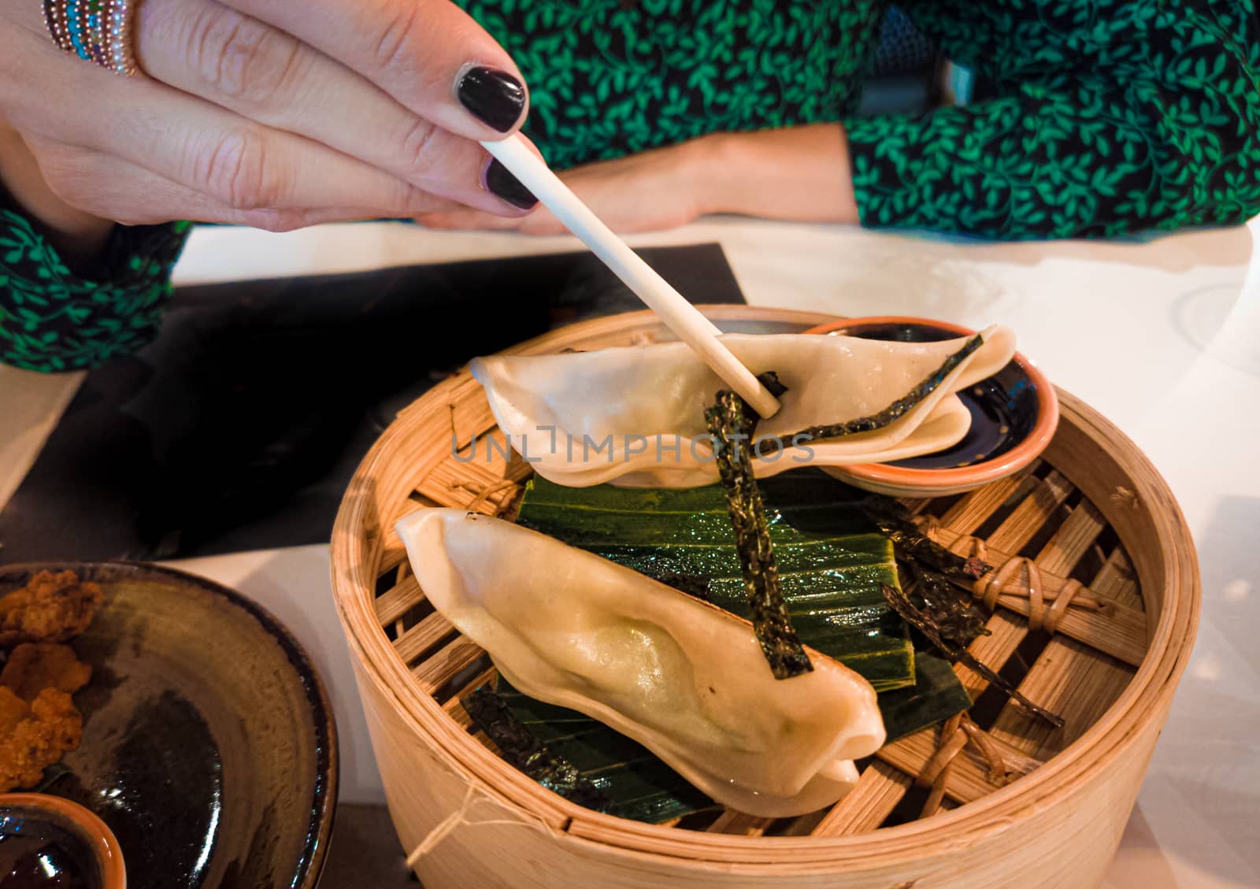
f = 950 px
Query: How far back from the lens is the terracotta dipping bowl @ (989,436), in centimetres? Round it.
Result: 23 centimetres
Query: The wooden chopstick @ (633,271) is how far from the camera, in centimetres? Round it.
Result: 19 centimetres
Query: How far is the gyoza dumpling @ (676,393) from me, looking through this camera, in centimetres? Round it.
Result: 23 centimetres
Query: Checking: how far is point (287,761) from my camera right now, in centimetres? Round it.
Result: 18 centimetres
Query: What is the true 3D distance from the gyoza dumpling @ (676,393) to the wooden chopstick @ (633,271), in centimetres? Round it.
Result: 5 centimetres
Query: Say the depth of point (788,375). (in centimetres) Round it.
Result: 23 centimetres
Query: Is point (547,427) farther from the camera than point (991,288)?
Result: nope
